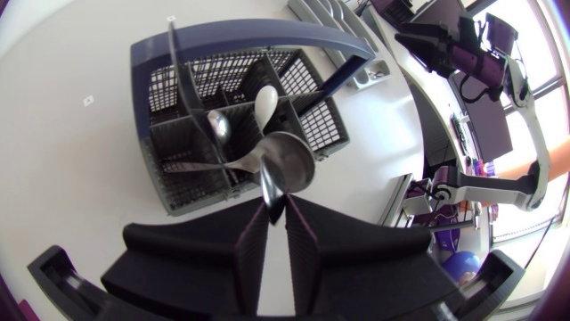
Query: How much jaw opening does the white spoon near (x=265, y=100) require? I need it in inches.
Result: About 0.8 in
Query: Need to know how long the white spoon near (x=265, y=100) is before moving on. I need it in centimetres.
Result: About 3.7 cm
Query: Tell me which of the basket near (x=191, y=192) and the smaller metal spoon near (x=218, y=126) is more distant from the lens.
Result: The basket
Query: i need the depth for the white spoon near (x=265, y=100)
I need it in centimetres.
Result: About 19.2 cm
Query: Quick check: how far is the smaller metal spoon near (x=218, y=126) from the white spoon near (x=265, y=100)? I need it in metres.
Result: About 0.052 m
